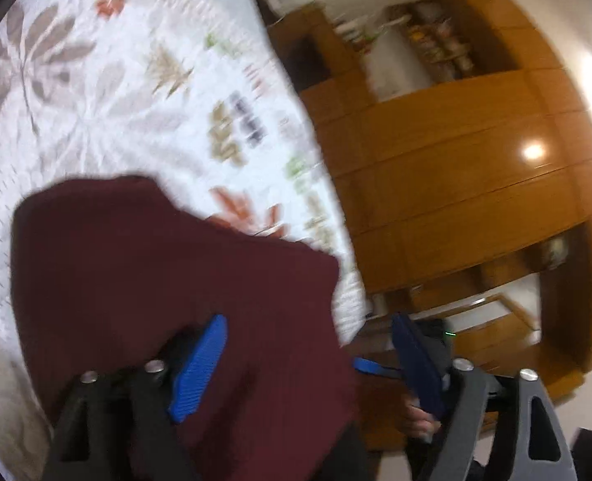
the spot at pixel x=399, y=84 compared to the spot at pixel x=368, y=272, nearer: The spot at pixel x=368, y=272.
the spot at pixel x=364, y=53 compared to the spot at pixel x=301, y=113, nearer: The spot at pixel x=301, y=113.
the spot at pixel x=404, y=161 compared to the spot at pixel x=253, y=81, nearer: The spot at pixel x=253, y=81.
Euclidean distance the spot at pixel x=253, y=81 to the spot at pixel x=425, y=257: 4.3 feet.
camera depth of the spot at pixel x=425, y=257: 4.4 feet.
